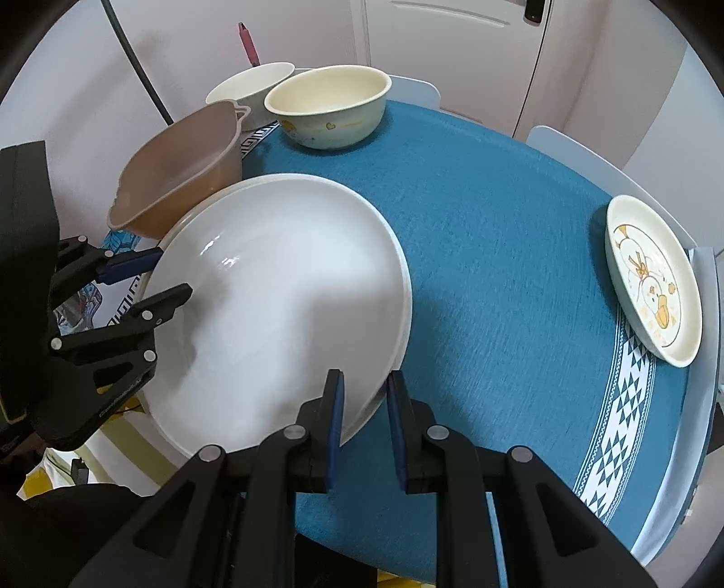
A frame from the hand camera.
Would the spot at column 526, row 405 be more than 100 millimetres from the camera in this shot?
Yes
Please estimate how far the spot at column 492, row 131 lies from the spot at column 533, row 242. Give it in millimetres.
133
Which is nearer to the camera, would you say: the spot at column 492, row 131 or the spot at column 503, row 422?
spot at column 503, row 422
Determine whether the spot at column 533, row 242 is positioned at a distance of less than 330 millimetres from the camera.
Yes
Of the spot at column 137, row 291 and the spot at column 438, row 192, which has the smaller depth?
spot at column 137, row 291
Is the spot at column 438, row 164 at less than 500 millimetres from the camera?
Yes
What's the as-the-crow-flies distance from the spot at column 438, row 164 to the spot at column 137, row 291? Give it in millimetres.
238
